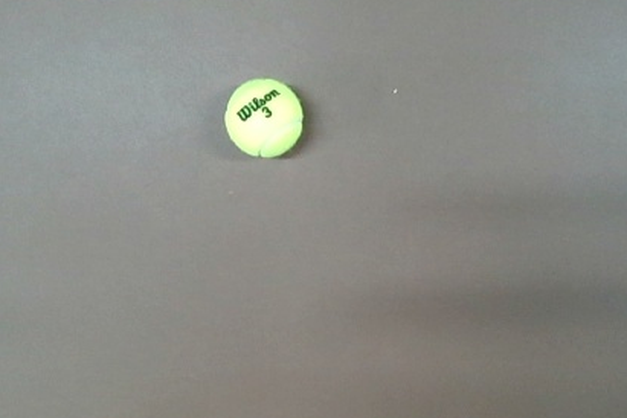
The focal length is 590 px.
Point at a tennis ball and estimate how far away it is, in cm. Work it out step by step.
Pixel: (264, 116)
Opposite edges: (263, 78), (263, 156)
Size in pixels = 156 − 78 = 78 px
Real size ≈ 6.5 cm
Distance from the camera = focal length × real size / size in pixels = 590 × 6.5 / 78 = 49.2 cm
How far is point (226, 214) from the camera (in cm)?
58.2
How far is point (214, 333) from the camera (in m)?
0.610
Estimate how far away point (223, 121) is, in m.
0.562
